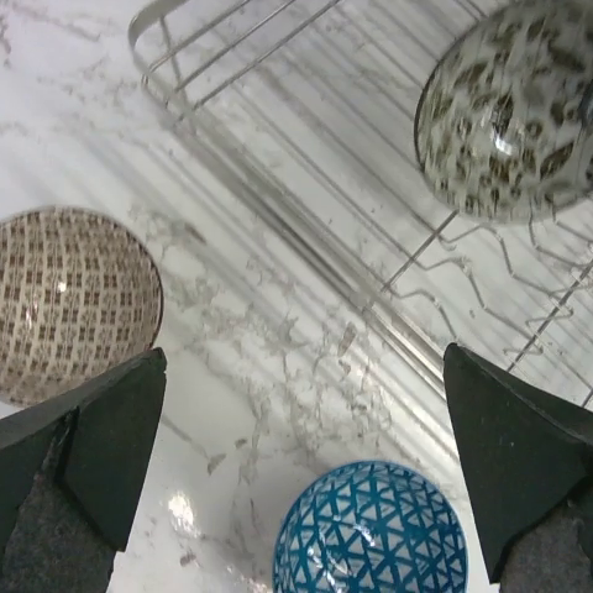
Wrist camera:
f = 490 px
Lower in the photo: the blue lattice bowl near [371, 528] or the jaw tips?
In the photo, the blue lattice bowl near [371, 528] appears lower than the jaw tips.
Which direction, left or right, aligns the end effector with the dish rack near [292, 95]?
Looks like left.
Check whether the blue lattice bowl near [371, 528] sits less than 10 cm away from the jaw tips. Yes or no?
No.
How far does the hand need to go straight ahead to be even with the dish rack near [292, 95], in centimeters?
I'd say 30.2 cm.
